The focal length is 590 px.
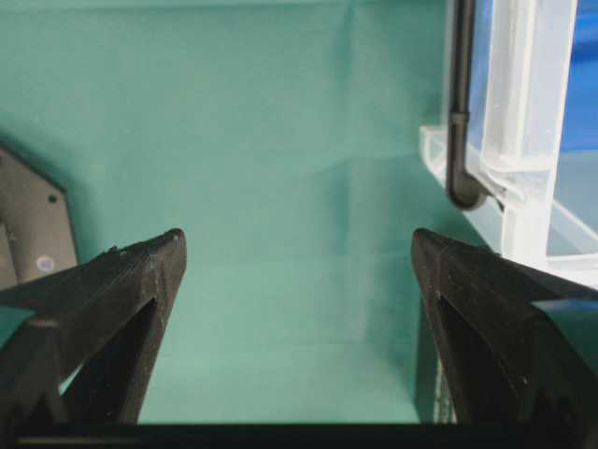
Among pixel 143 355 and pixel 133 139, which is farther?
pixel 133 139

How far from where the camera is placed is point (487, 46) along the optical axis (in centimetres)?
27.5

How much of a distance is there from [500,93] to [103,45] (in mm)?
238

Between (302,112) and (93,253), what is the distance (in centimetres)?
17.0

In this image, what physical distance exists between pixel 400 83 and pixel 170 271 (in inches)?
10.55

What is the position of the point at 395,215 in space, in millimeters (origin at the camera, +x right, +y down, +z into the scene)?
(74, -3, 414)

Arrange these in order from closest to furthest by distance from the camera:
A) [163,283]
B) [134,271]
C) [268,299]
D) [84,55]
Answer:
[134,271], [163,283], [84,55], [268,299]

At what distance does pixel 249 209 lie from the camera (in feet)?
1.32

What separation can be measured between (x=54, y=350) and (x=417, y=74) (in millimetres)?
329

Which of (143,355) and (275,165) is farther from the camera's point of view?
(275,165)

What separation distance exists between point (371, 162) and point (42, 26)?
0.721 ft

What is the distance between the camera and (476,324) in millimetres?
116

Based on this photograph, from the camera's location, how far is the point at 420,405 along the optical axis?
46.1cm

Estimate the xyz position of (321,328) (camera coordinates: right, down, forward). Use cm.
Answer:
(2.4, 8.1, 44.4)

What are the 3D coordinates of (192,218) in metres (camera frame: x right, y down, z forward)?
(-0.065, -0.001, 0.402)

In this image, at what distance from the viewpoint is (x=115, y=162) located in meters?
0.38

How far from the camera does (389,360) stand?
45.9 centimetres

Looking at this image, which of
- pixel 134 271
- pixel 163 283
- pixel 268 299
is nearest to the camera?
pixel 134 271

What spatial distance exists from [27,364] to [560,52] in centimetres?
20.4

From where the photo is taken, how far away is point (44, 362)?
0.09 metres

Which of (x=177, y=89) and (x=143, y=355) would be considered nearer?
(x=143, y=355)

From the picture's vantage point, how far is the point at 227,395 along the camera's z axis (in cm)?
46.1

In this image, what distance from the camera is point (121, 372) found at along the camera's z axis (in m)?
0.13
